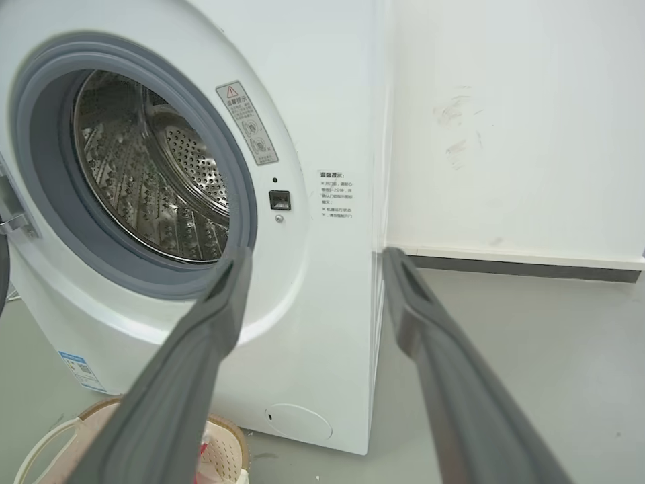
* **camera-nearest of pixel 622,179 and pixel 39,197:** Pixel 39,197
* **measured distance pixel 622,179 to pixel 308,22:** 91 cm
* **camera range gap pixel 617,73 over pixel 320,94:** 42 cm
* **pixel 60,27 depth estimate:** 31 cm
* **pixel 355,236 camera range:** 34 cm
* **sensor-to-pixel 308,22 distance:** 25 cm
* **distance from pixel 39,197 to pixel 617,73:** 110 cm
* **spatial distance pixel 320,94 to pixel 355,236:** 14 cm
